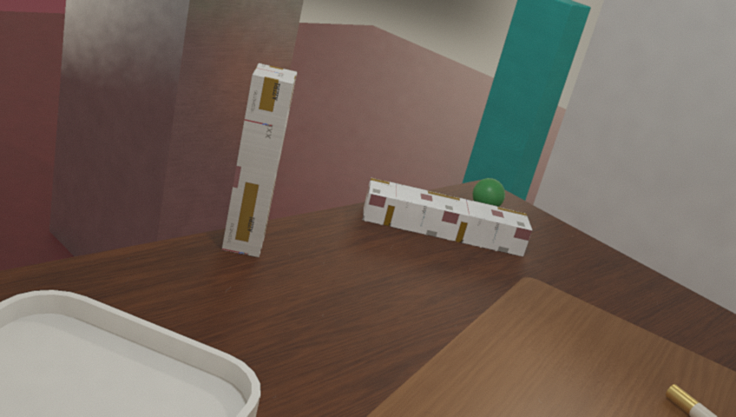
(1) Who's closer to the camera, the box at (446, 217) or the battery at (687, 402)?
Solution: the battery
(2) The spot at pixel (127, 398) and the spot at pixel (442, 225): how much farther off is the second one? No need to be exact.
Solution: 15 inches
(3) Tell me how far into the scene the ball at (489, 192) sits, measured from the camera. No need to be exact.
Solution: 40 inches
